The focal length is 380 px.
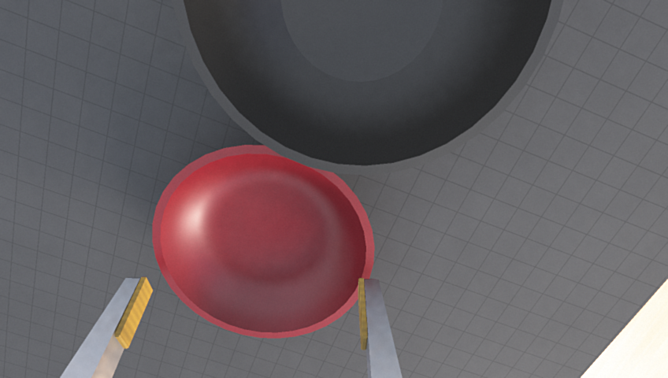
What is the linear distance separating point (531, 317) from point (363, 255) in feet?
0.298

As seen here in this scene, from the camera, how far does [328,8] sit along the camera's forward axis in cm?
12.4

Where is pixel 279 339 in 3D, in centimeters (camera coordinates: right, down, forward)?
(-2.6, 7.2, 18.4)

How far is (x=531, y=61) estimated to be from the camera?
4.01 inches

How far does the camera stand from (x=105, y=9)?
13.0 cm

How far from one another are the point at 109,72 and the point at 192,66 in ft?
0.100

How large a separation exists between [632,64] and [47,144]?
217 mm

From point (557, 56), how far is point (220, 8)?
4.39 inches

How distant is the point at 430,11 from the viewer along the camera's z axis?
0.124m

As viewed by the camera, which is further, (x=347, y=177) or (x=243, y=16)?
(x=347, y=177)

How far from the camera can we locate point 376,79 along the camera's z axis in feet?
0.434

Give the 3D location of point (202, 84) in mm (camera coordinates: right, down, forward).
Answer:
(-48, -38, 139)

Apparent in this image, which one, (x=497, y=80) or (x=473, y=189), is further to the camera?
(x=473, y=189)

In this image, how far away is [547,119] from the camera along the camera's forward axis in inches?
5.50

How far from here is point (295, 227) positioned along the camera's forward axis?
15.6cm

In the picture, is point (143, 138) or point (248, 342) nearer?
point (143, 138)

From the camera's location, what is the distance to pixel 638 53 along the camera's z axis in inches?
5.13
